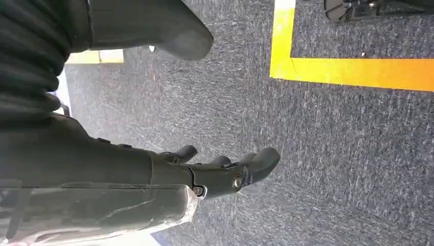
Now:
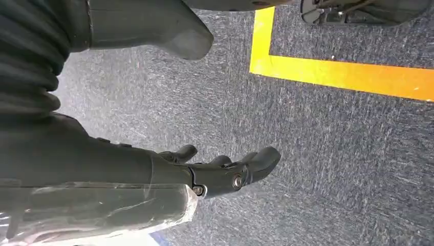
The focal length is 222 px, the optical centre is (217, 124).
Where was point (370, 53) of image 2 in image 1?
[408, 47]
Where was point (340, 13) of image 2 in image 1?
[371, 4]
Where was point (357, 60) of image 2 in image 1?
[393, 55]
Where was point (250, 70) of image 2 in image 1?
[270, 75]
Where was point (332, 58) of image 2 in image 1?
[362, 56]
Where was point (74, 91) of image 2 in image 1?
[93, 107]
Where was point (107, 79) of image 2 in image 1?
[124, 93]
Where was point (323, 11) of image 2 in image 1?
[350, 5]
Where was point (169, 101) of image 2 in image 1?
[186, 111]
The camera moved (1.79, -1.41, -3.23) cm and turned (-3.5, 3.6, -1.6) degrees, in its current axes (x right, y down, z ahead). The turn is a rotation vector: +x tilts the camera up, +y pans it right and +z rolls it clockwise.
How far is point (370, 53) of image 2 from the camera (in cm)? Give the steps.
In image 1: (408, 47)
Lens distortion: small
With the camera's turn undone = (408, 47) rotated by (3.5, -3.6, 1.6) degrees = (391, 41)
Disparity in x = 391 - 370 = 21 px
Pixels from centre = 391 - 217 = 174 px
Depth = (focal length * move right - pixels from centre * move ahead) / disparity = (222 * 1.79 - 174 * (-3.23)) / 21 = (397.38 - (-562.02)) / 21 = 959.4 / 21 = 45.7 cm
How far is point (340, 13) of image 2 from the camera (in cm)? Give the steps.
In image 1: (371, 4)
Lens distortion: small
With the camera's turn undone = (371, 4) rotated by (3.5, -3.6, 1.6) degrees = (359, -4)
Disparity in x = 359 - 340 = 19 px
Pixels from centre = 359 - 217 = 142 px
Depth = (focal length * move right - pixels from centre * move ahead) / disparity = (222 * 1.79 - 142 * (-3.23)) / 19 = (397.38 - (-458.66)) / 19 = 856.04 / 19 = 45.1 cm
